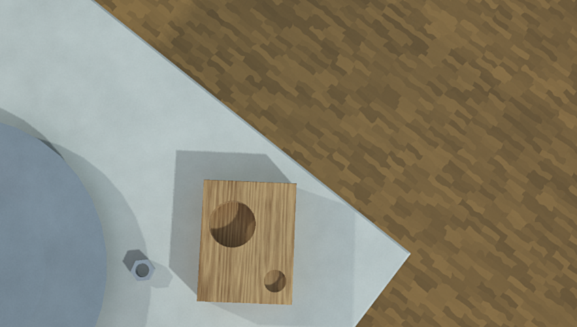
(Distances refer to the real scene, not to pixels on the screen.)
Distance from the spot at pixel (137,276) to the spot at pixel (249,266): 9.2 centimeters
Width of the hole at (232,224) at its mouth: 3.6 centimeters
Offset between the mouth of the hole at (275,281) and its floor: 0.6 centimeters
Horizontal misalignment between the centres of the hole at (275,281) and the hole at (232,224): 5.5 centimeters
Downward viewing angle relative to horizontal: 82°
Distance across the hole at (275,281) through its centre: 1.7 centimeters
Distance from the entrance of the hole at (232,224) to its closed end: 1.6 centimeters
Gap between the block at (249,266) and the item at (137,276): 3.7 centimeters
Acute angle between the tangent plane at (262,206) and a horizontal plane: 0°
